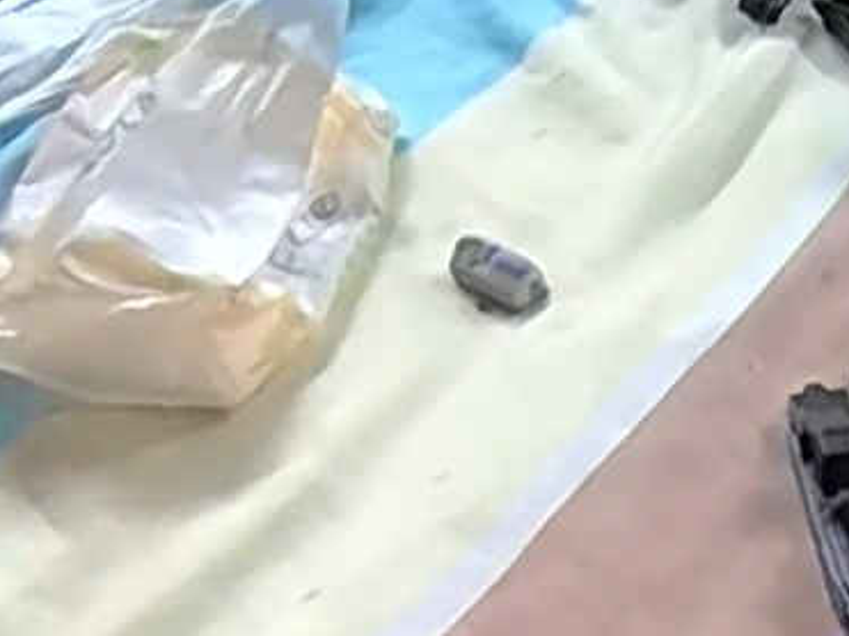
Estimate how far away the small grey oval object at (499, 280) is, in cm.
44.1
